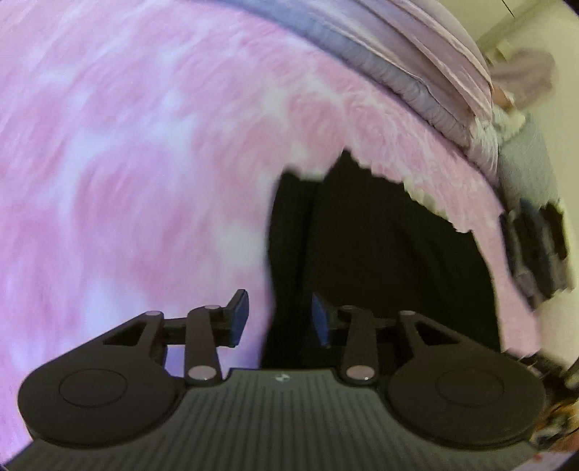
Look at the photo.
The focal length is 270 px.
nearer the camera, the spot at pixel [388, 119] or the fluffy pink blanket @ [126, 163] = The fluffy pink blanket @ [126, 163]
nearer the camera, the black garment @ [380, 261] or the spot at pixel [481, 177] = The black garment @ [380, 261]
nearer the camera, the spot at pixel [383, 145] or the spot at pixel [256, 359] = The spot at pixel [256, 359]
